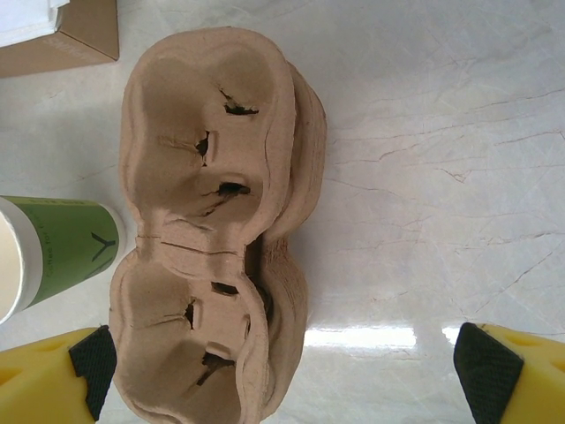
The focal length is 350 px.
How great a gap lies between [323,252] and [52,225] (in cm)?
18.6

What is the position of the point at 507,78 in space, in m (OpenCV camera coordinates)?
(0.150, -0.089, 0.226)

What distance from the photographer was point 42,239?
20.9 cm

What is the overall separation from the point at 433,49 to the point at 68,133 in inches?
12.24

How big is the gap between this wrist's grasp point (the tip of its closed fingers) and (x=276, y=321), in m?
0.10

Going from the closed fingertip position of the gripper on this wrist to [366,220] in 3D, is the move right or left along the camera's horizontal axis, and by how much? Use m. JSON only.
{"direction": "right", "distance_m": 0.064}

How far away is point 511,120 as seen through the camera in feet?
0.74

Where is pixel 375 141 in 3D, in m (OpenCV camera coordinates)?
(0.070, -0.051, 0.249)

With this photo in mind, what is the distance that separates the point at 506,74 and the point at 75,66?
1.113ft

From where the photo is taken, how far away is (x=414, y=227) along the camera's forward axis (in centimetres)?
24.8

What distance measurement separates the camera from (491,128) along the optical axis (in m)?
0.23

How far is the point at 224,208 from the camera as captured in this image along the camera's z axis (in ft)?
0.63

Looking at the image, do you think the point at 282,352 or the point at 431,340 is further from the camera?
the point at 431,340

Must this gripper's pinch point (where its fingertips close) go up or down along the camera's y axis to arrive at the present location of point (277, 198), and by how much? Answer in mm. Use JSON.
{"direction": "up", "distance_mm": 42}

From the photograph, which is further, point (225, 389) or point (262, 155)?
point (225, 389)

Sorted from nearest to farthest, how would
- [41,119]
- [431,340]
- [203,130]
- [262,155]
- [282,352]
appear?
[262,155] < [282,352] < [203,130] < [431,340] < [41,119]

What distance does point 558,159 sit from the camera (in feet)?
0.73

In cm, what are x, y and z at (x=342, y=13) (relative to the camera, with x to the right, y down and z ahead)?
(4.6, -14.3, 24.8)

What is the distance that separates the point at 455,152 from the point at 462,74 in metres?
0.05

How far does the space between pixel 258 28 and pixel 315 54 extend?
0.164ft

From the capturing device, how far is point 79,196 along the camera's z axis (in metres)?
0.32

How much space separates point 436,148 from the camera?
9.45 inches

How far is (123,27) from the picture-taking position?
0.958ft

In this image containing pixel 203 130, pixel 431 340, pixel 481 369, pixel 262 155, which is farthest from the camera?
pixel 431 340

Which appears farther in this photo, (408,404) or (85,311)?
(85,311)

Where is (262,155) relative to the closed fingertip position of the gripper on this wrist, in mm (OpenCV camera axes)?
(-9, -61, 64)

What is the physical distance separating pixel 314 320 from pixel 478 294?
0.12 meters
